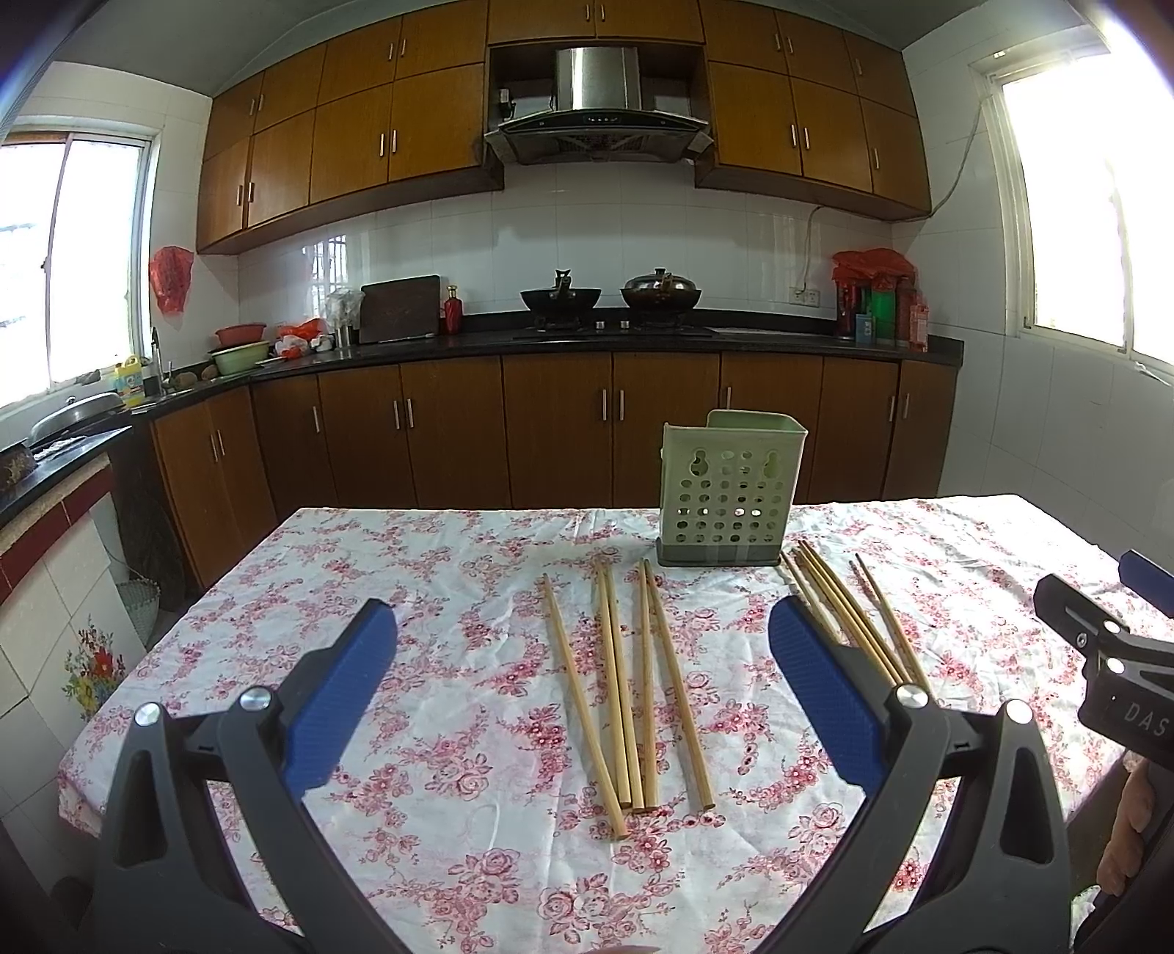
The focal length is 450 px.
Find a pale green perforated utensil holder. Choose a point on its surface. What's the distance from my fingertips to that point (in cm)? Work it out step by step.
Where the fingertips would meet: pixel (583, 596), depth ≈ 13.1 cm
Pale green perforated utensil holder: pixel (729, 501), depth ≈ 40.9 cm
Forward = object depth - fingertip depth = 40.9 - 13.1 = 27.8 cm
Right of the fingertips ≈ 13.7 cm
Down from the fingertips ≈ -1.3 cm
Straight-line distance = √(forward² + right² + down²) = √(27.8² + 13.7² + (-1.3)²) = 31.0 cm
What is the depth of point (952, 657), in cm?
26.3
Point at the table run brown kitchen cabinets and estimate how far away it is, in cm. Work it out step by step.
Position in the image: (557, 434)
Opposite edges: (507, 432), (611, 429)
Apparent size = √((611 - 507)² + (432 - 429)²) = 104 px
Actual size ≈ 37.1 cm
Distance from the camera = focal length · actual size / apparent size = 450 · 37.1 / 104 = 160.5 cm
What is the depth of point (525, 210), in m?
1.81
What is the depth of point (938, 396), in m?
1.49
